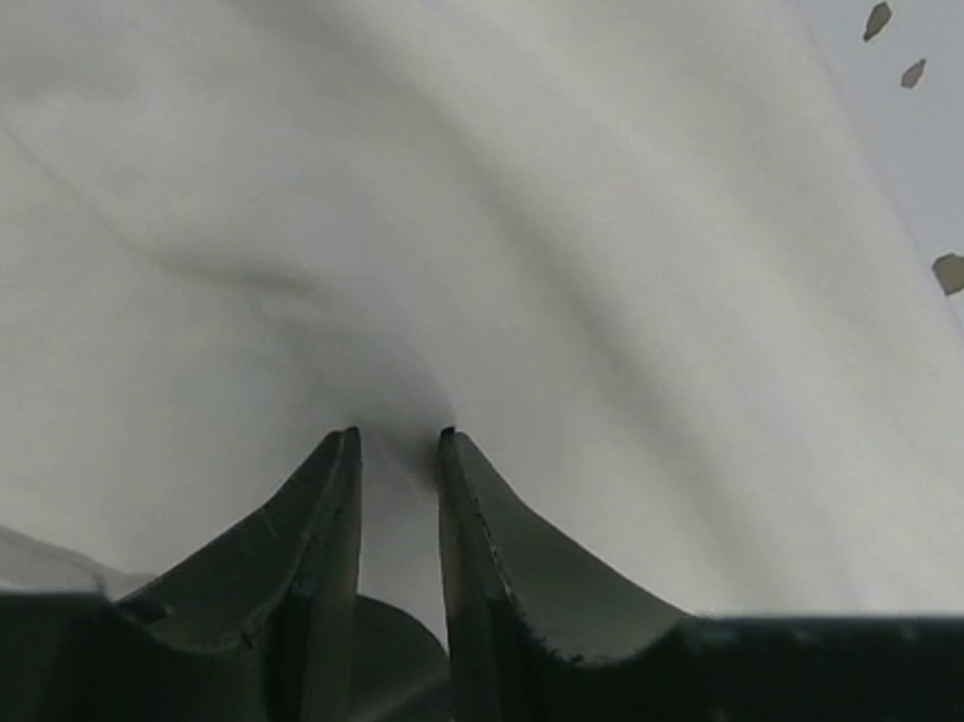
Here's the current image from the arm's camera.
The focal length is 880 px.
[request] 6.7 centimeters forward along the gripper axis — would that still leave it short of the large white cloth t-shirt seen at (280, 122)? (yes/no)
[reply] No
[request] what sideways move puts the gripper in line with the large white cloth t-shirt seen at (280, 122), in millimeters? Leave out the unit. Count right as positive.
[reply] -18
